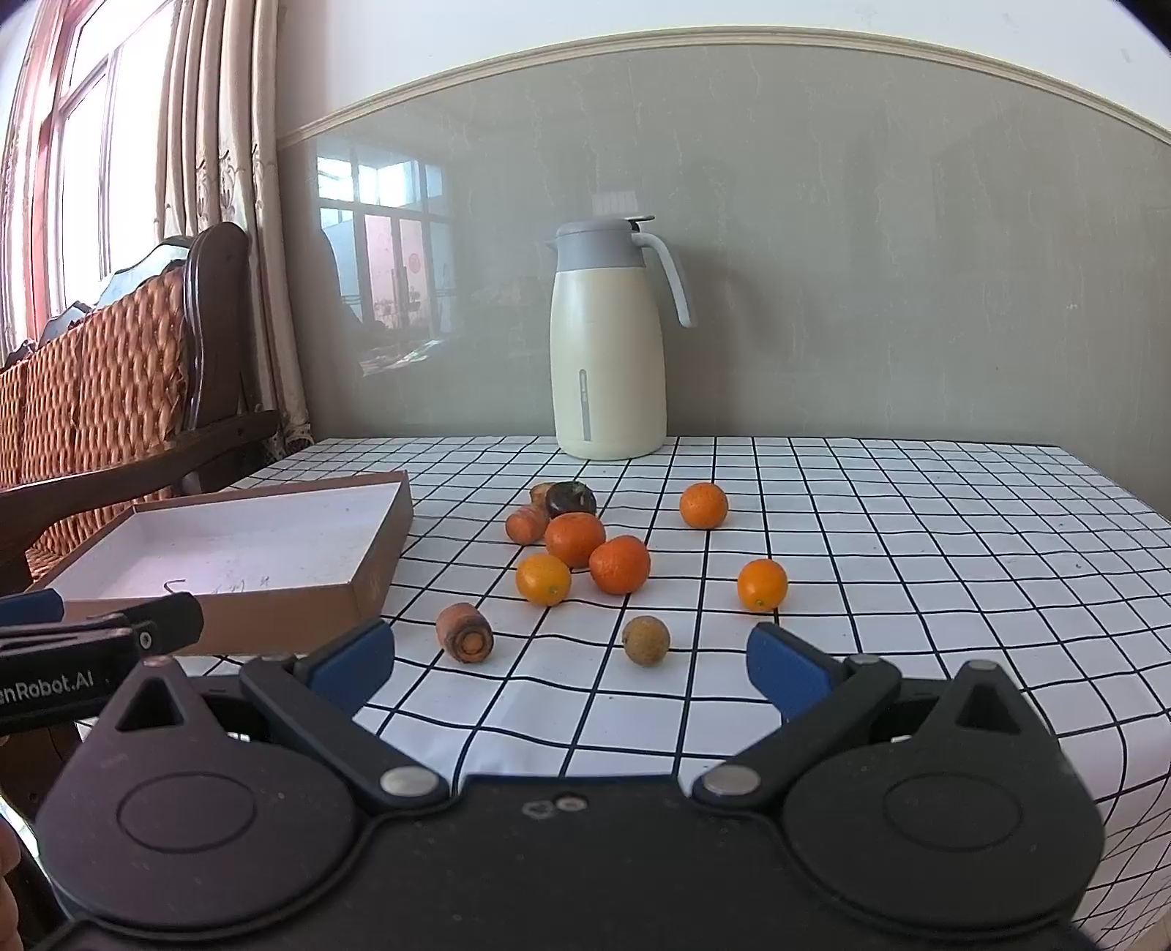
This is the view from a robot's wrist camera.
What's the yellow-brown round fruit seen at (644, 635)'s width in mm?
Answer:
about 24 millimeters
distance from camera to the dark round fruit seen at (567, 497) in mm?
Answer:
about 440 millimeters
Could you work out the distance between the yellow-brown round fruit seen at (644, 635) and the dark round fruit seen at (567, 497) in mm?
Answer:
about 190 millimeters
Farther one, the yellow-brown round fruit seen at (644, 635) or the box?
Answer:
the box
